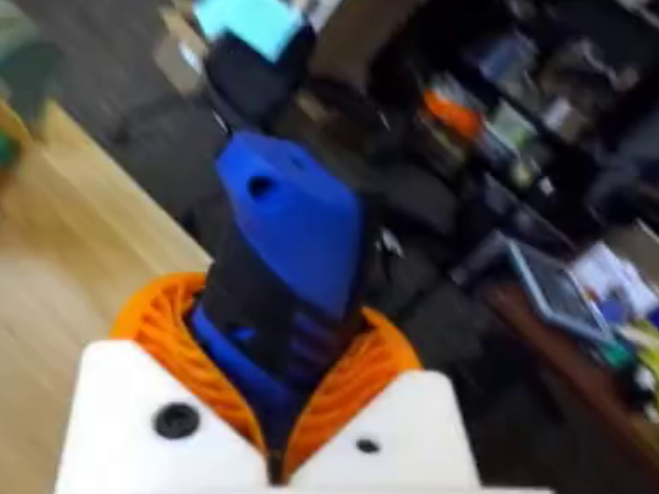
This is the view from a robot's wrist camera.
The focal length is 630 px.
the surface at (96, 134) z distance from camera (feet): 8.1
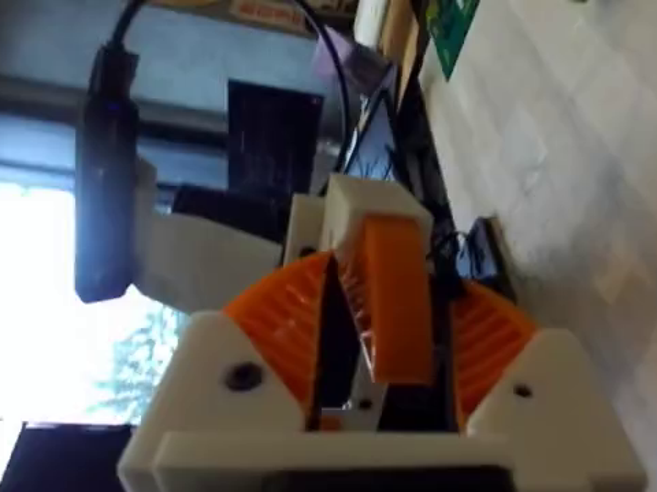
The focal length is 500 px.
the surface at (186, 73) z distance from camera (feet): 10.2
